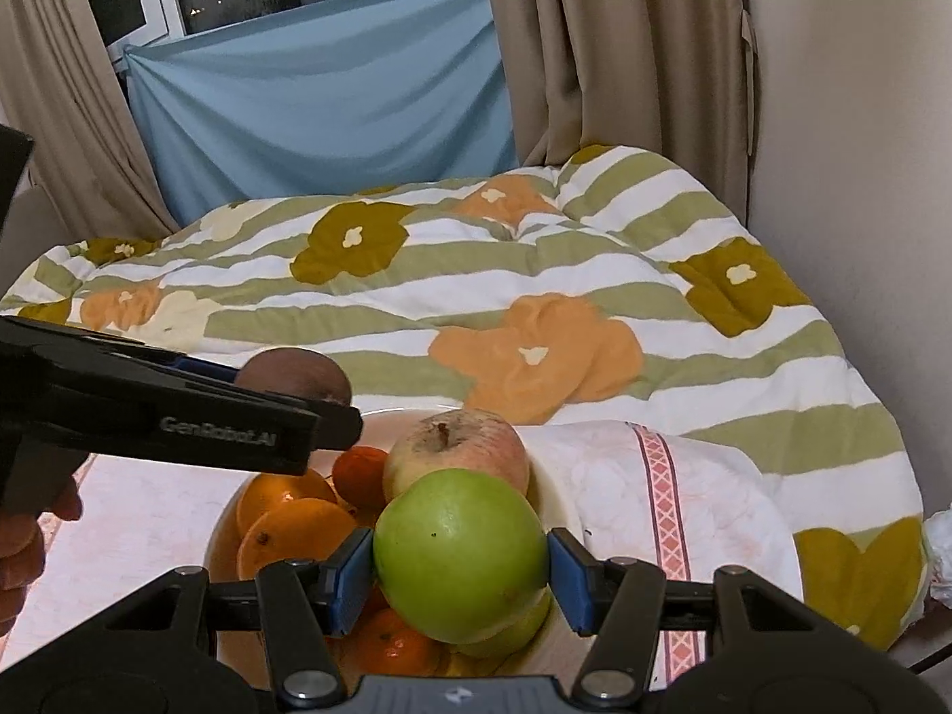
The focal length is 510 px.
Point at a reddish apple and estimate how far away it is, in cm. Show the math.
Location: (457, 442)
Edges: (387, 457), (526, 451)
Size in pixels = √((526 - 387)² + (457 - 451)²) = 139 px
True size ≈ 6.7 cm
Depth = focal length · true size / size in pixels = 510 · 6.7 / 139 = 24.6 cm
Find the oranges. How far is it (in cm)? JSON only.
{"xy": [294, 537], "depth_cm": 19.3}
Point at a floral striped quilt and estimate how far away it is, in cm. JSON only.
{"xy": [518, 292], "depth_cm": 73.1}
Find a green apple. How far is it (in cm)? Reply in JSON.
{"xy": [460, 554], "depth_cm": 11.3}
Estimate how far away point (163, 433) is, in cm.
10.6
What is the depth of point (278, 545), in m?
0.19
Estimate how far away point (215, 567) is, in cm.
24.2
